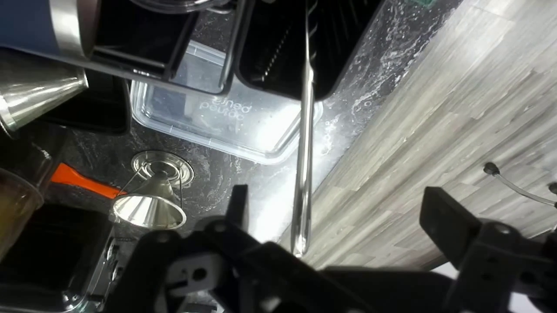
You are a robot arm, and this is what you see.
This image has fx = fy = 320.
Taking depth into account, what's the distance between the knife seen at (307, 130) and point (317, 126)? Around 0.25 meters.
Can you tell how far the knife seen at (307, 130) is from the camera? Around 0.19 meters.
Given 0.62 meters, is point (25, 156) nearer the camera than that? Yes.
What's nearer the camera in this picture, point (516, 182) or point (539, 127)? Point (539, 127).
Looking at this photo, what's the depth of point (400, 117)? Around 1.61 meters.
Estimate depth: point (395, 182). Around 2.08 meters.
If you stretched a string from point (25, 156) straight to point (527, 180), how long would it be? Around 2.45 meters.
Point (527, 180) nearer to the lens than point (317, 126)? No.
